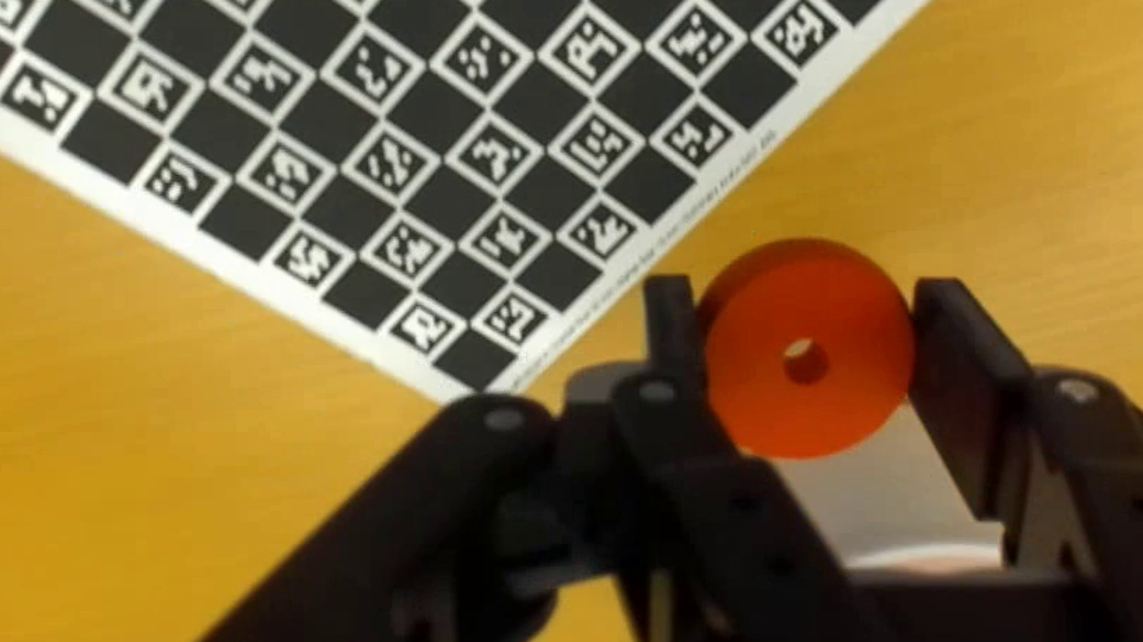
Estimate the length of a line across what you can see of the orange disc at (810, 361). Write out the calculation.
Actual size ≈ 3.5 cm
Opposite edges: (795, 239), (823, 454)
Apparent size = √((823 - 795)² + (454 - 239)²) = 217 px
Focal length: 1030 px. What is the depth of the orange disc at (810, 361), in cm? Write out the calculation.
Distance from the camera = focal length × actual size / apparent size = 1030 × 3.5 / 217 = 16.6 cm
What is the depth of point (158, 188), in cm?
27.8
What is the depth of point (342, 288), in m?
0.30
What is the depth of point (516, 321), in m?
0.31
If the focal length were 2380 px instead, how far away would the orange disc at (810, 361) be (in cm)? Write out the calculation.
Distance from the camera = focal length × actual size / apparent size = 2380 × 3.5 / 217 = 38.4 cm
